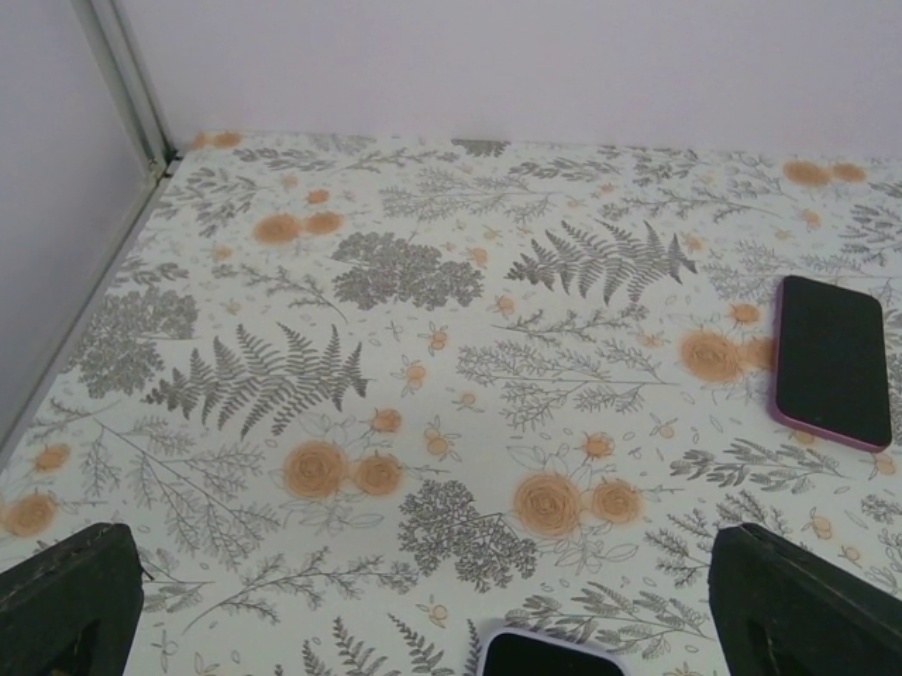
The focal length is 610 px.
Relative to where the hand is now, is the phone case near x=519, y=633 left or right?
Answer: right
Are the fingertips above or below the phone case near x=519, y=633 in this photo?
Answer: above
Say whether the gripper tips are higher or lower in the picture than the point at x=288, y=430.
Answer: lower
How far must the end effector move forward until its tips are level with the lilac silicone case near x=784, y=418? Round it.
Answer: about 27 centimetres
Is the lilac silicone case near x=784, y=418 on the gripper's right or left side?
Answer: right
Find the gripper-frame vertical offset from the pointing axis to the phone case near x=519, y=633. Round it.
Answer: down: 20 centimetres
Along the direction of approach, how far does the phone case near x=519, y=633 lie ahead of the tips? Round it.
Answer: about 15 centimetres
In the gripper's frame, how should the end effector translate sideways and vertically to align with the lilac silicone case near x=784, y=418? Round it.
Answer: right: 24 centimetres and down: 15 centimetres
